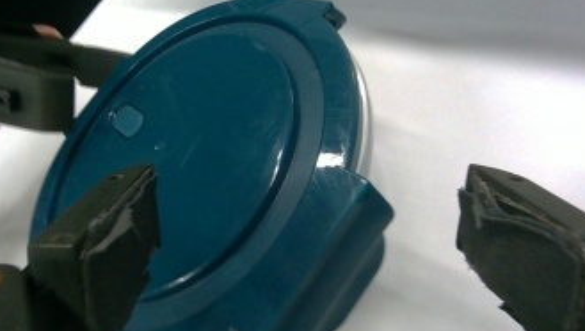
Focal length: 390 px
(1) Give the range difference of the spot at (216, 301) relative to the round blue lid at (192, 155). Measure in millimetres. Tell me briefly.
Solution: Around -25 mm, I think.
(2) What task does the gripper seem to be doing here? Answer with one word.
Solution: Grasping
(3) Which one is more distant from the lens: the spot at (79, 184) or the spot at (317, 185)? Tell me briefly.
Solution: The spot at (79, 184), I'd say.
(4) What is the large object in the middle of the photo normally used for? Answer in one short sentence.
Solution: It is normally used for storing things, such as food.
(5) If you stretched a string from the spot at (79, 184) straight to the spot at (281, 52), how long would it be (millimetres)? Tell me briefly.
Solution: Roughly 102 mm.
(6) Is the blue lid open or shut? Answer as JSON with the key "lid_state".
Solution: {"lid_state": "shut"}
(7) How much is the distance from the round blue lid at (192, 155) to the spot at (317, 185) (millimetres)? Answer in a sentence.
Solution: The distance is about 48 mm.
